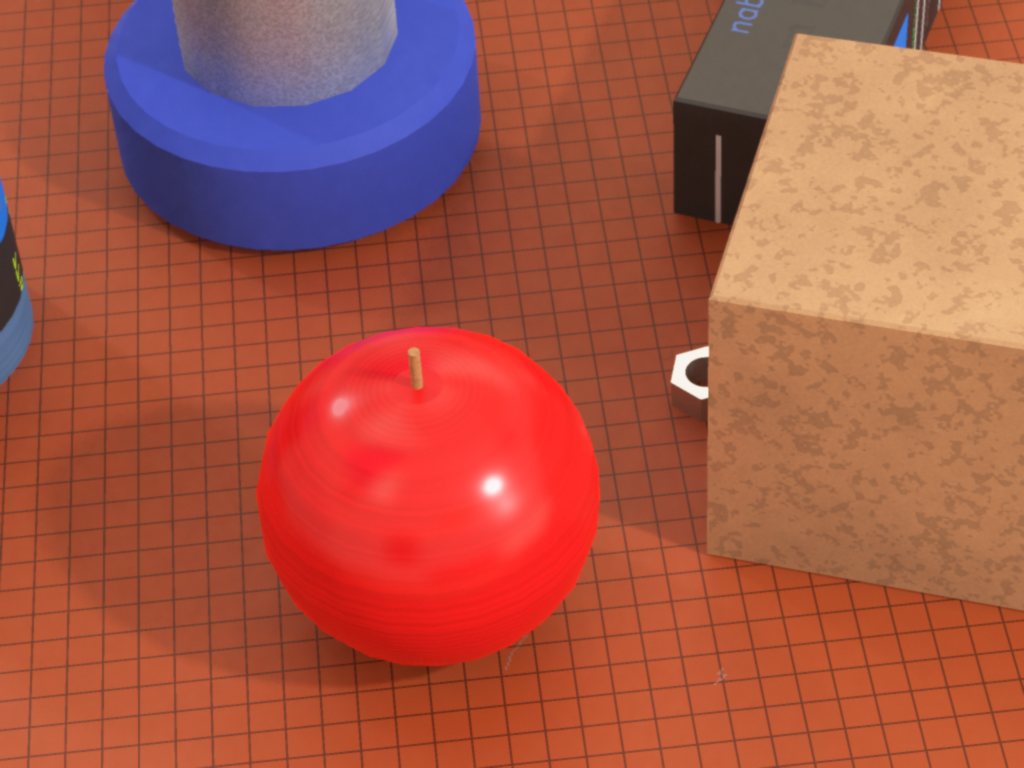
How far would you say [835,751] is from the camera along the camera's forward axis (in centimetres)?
58.6

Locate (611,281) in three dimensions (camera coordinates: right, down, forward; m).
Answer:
(0.026, -0.026, 0.693)

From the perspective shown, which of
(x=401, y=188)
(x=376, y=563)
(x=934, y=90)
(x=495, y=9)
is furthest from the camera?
(x=495, y=9)

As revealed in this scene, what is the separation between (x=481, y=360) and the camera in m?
0.58

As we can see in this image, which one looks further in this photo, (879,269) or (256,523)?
(256,523)

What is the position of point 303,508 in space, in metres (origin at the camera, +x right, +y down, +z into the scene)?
(-0.044, 0.026, 0.570)

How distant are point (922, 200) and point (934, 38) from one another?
0.597ft

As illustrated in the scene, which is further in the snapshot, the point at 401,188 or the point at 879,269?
the point at 401,188

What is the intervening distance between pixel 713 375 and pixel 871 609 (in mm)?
72

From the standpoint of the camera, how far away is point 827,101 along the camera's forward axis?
609mm

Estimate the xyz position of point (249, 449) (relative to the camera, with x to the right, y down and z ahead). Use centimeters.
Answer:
(-6.4, 1.6, 65.7)

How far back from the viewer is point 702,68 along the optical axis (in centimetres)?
68.8

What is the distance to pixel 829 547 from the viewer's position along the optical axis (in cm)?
61.3

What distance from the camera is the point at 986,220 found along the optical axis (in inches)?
22.79

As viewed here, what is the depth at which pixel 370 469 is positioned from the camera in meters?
0.56

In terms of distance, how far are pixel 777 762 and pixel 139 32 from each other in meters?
0.27

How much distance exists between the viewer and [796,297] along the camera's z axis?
0.56 meters

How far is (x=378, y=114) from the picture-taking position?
0.69 m

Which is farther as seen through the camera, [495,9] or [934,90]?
[495,9]

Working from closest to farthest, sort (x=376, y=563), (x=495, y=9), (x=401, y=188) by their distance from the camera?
1. (x=376, y=563)
2. (x=401, y=188)
3. (x=495, y=9)

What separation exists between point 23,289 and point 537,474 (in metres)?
0.18

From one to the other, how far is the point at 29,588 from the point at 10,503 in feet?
0.09

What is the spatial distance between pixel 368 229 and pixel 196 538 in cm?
10.7
